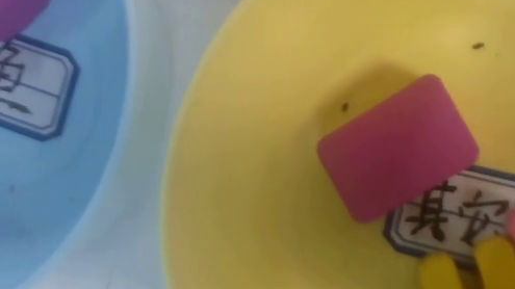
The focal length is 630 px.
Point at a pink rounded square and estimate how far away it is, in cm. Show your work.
Location: (397, 147)
Edges: (335, 186), (459, 114)
Size in the image = √((459 − 335)² + (186 − 114)²) = 143 px
Physical size ≈ 3.3 cm
Distance = focal length × physical size / size in the image = 630 × 3.3 / 143 = 14.5 cm
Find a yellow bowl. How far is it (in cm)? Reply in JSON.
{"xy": [261, 287], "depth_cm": 14.8}
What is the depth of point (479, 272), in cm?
15.4
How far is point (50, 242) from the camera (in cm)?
17.1
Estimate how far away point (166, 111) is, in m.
0.168
